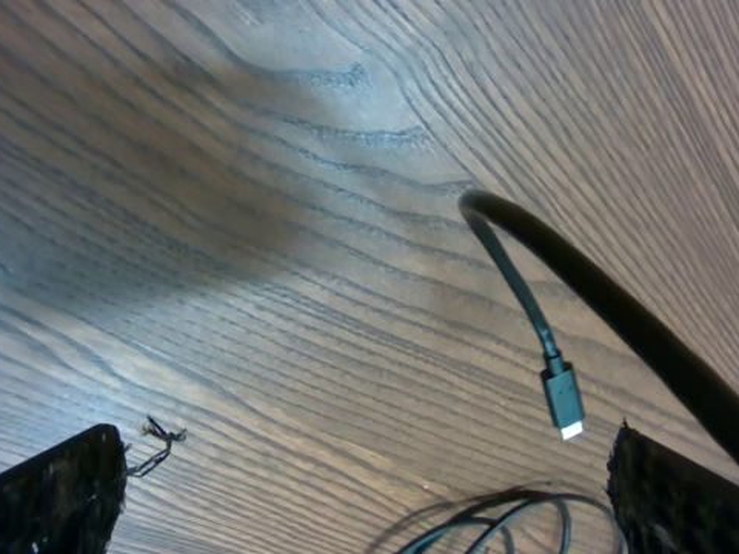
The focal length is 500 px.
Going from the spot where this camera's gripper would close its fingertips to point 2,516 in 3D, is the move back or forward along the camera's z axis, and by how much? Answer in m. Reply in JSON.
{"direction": "back", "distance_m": 0.030}

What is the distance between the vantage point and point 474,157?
0.19 m

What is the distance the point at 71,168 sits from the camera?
0.477ft

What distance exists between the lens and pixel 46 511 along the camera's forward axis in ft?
0.24

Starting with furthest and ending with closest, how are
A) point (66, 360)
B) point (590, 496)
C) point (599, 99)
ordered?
point (590, 496) > point (599, 99) > point (66, 360)

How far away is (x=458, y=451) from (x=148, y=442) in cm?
14.5

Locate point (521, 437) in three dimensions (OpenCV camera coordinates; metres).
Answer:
(0.081, 0.086, 0.265)

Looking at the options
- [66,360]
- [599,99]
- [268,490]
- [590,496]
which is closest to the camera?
[66,360]

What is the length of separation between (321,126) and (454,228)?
67 millimetres

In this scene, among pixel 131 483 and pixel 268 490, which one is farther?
pixel 268 490

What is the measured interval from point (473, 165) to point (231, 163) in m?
0.09

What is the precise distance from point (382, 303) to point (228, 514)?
116 mm

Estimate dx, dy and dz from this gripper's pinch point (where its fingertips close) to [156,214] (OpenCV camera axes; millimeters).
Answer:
(-67, -54, 63)

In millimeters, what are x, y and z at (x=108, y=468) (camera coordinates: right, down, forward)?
(-47, 35, 90)

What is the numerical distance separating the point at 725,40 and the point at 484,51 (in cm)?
11.5

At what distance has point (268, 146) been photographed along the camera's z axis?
0.529 feet

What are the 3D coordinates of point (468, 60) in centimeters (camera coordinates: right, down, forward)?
(3.4, -7.5, 17.2)

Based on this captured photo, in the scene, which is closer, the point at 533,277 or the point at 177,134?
the point at 177,134

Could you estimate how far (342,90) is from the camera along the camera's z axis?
0.530 ft

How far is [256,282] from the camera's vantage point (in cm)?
17.9

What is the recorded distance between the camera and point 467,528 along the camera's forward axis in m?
0.28

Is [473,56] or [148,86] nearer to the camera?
[148,86]

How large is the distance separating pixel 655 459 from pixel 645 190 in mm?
176

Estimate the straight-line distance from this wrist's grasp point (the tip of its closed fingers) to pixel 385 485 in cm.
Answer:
16.5

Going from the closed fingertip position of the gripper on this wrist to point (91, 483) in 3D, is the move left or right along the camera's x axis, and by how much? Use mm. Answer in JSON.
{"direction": "left", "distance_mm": 47}

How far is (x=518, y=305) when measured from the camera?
0.23 m

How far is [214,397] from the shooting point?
192mm
